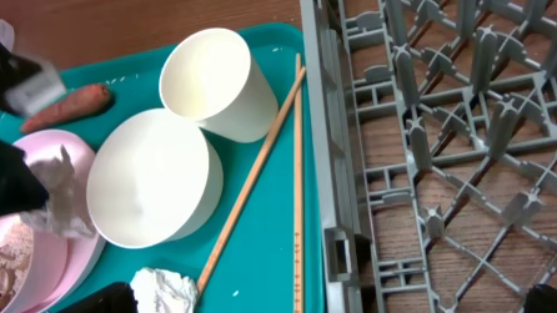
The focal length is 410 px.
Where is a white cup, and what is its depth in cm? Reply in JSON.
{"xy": [216, 91], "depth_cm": 34.5}
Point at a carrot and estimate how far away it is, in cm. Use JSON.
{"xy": [89, 100], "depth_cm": 41.3}
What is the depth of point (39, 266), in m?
0.35
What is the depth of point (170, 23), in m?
0.45
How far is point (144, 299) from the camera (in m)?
0.34
